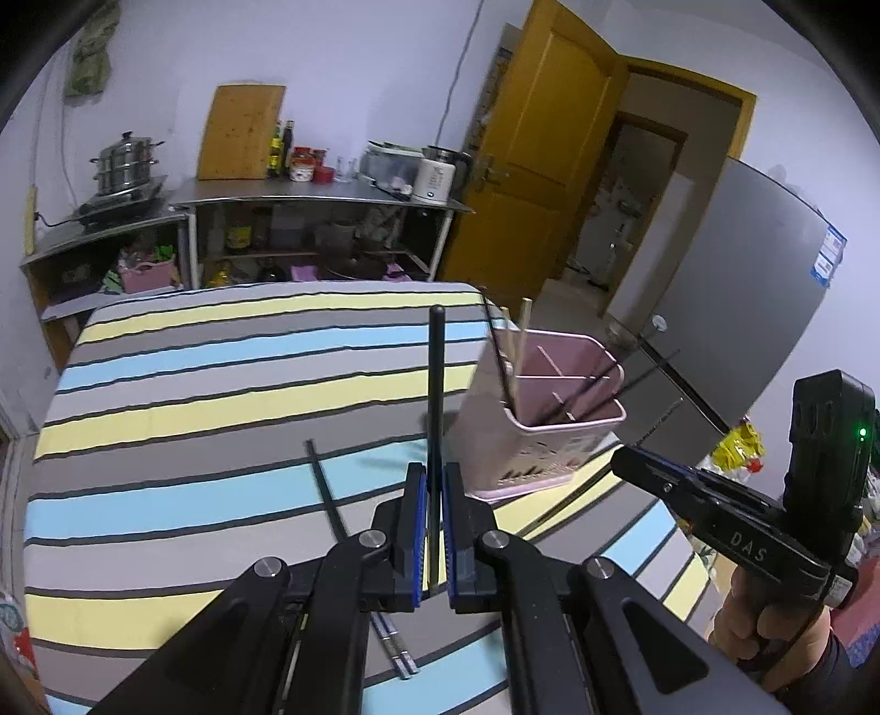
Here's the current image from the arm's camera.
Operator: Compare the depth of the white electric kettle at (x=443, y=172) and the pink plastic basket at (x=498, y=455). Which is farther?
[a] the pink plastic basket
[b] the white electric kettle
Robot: b
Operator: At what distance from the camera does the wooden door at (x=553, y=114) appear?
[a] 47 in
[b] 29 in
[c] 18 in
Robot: a
